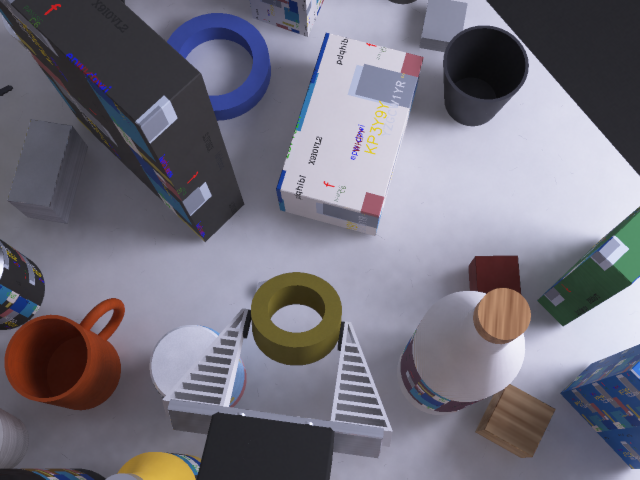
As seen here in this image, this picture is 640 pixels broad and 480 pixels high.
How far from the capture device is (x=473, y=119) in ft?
2.61

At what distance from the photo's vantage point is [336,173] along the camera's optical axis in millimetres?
740

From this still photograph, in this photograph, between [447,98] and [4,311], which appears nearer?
[4,311]

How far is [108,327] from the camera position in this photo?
0.74 m

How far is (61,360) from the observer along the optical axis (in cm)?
75.8

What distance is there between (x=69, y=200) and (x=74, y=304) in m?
0.10

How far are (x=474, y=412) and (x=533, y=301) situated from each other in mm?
120

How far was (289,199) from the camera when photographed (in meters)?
0.76

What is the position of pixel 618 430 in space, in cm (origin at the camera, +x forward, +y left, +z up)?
(68.4, -25.0, -16.0)

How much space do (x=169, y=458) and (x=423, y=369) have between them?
19.7 cm

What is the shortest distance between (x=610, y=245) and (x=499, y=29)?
262mm

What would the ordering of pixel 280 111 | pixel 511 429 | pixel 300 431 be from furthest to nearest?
pixel 280 111 → pixel 511 429 → pixel 300 431

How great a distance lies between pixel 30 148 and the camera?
2.503 feet

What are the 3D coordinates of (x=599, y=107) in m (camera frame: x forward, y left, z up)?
(1.651, -0.566, 0.268)

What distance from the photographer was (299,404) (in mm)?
749

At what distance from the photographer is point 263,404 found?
749 millimetres

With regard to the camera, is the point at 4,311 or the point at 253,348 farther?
the point at 253,348
